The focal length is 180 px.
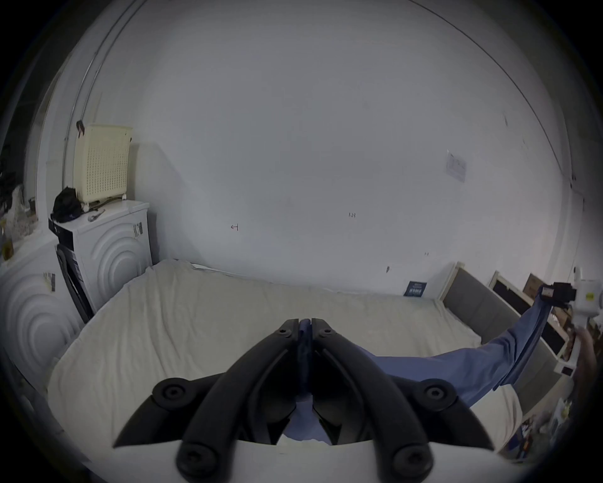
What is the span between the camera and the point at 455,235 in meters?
0.992

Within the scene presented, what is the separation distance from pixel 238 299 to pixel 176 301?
29.5 cm

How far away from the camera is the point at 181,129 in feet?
2.616

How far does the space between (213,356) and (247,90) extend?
4.137 feet

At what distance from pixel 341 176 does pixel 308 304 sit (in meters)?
0.691

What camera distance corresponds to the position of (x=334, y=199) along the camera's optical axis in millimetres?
943

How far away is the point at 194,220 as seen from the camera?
98.9cm

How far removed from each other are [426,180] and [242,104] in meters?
1.171

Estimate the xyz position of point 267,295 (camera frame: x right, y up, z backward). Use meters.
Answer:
(-0.175, -0.270, -0.875)

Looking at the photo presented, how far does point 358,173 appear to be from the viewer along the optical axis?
2.937 ft

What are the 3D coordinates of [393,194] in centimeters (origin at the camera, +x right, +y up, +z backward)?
(53.0, 27.4, -92.6)

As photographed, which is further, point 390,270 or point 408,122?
point 390,270

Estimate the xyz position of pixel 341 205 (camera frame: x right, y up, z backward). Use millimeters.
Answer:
(219, 200, -953)

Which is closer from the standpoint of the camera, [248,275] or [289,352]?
[289,352]

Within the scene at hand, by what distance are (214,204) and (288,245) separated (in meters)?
0.505

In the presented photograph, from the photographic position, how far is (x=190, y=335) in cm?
51.9

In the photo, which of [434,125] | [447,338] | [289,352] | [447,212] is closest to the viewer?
[289,352]

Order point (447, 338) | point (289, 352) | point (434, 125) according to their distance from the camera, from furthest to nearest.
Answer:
point (434, 125) > point (447, 338) > point (289, 352)

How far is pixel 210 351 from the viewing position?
0.490 m

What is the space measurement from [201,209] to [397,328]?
1293 mm

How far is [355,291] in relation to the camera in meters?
1.119

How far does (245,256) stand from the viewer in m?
1.055

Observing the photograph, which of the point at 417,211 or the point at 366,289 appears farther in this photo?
the point at 366,289
